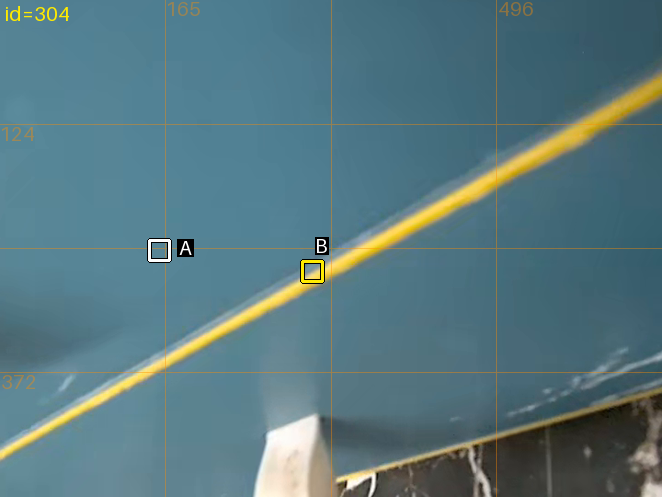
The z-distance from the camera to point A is 5.7 cm.
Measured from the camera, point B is 6.1 cm away.
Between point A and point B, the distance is 1.4 cm.
